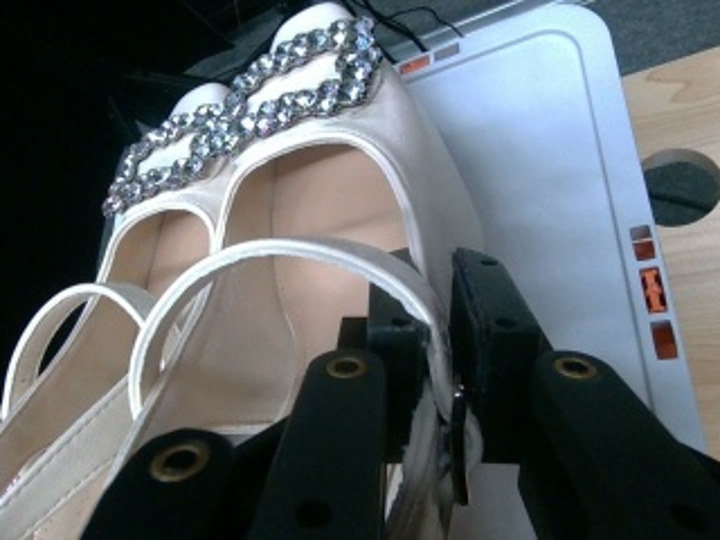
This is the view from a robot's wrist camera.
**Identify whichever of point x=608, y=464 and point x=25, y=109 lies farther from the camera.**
point x=25, y=109

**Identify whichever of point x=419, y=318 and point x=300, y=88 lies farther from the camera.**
point x=300, y=88

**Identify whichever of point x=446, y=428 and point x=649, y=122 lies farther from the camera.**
point x=649, y=122

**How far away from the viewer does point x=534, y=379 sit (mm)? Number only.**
70

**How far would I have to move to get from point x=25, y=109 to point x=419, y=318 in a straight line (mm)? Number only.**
993

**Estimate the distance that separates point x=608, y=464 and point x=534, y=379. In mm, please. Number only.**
19

